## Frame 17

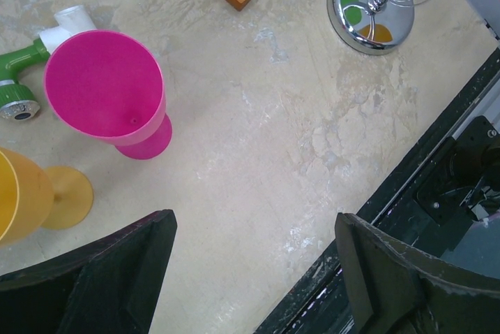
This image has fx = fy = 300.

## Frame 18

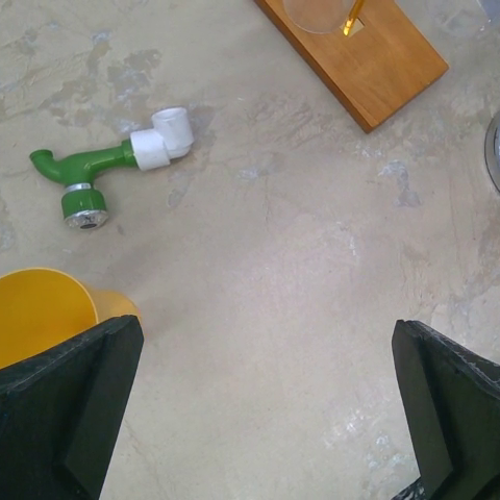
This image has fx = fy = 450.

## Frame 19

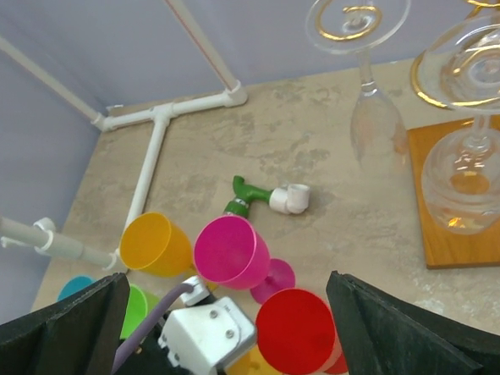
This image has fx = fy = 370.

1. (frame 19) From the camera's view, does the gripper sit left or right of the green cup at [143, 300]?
Right
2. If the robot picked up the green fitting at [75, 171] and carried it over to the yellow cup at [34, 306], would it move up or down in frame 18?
Down
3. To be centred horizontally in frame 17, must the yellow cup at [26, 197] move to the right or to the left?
Right
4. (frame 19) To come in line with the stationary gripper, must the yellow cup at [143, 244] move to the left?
No
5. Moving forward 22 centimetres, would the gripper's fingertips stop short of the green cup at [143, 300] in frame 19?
No
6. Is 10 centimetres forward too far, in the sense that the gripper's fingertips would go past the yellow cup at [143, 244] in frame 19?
No
